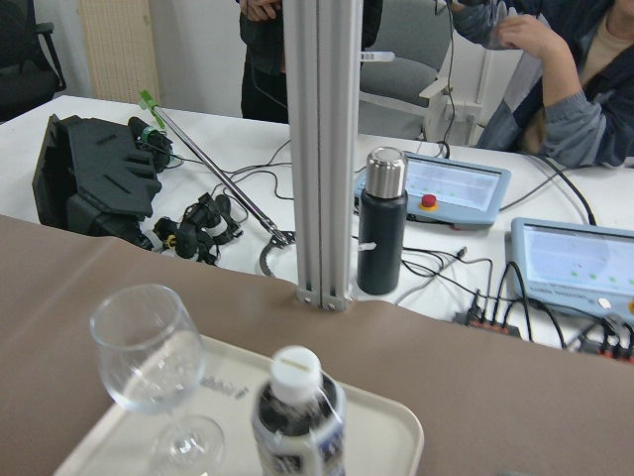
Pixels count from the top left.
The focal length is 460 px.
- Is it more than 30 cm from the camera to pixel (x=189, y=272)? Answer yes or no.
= yes
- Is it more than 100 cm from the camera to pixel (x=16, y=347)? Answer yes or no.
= no
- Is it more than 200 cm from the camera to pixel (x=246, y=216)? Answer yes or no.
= no
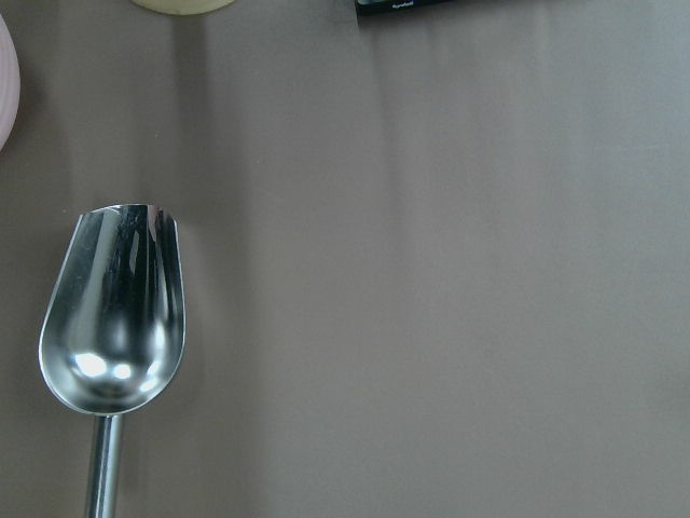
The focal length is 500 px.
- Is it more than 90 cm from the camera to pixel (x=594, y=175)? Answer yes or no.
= no
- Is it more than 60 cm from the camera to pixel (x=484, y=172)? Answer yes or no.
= no
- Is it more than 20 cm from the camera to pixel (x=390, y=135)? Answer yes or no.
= yes
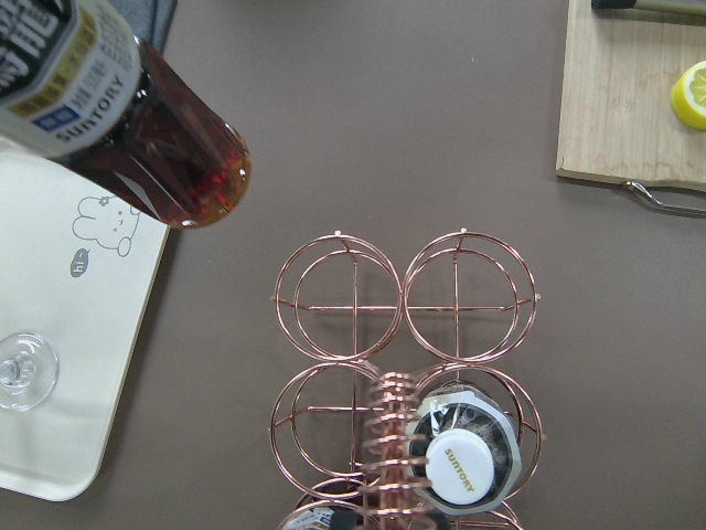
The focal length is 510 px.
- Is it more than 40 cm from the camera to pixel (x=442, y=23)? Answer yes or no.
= yes
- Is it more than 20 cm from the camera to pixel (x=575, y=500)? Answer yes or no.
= yes
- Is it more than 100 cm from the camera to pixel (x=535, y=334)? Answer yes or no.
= no
